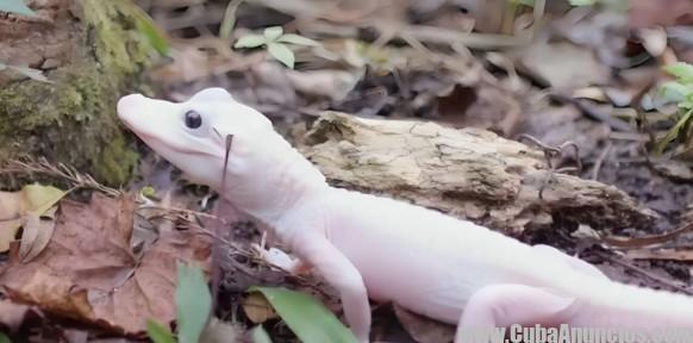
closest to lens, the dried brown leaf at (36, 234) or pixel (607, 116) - the dried brown leaf at (36, 234)
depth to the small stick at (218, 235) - 640mm
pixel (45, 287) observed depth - 611mm
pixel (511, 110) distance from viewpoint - 928mm
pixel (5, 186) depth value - 722mm
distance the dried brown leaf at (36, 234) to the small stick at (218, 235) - 77mm
